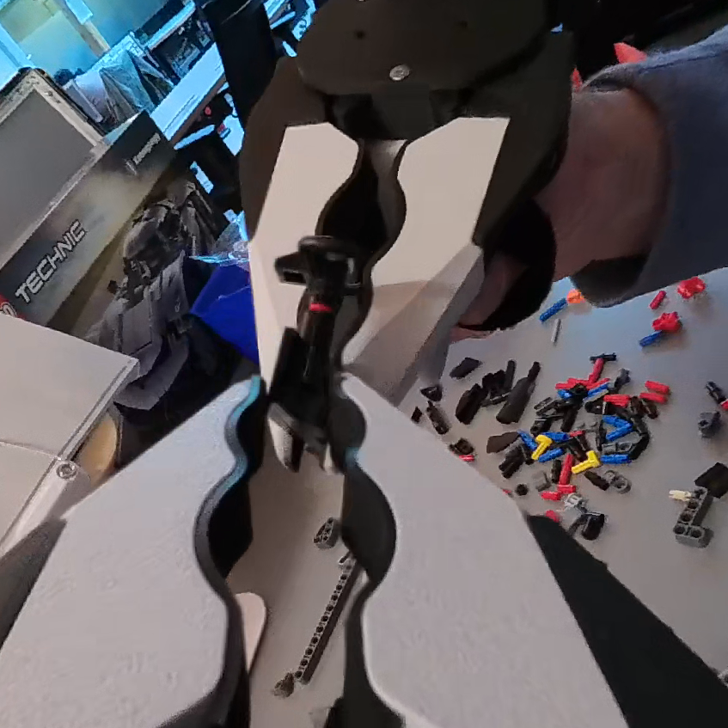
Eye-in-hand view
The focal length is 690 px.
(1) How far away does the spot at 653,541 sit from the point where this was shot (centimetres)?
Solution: 37.1 centimetres
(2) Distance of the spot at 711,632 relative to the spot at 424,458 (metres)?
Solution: 0.283 metres
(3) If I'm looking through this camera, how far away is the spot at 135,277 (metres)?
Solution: 0.721 metres
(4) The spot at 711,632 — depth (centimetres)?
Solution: 32.1 centimetres
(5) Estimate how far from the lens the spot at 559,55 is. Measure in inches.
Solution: 7.9 inches
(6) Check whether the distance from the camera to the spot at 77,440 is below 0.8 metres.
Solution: yes
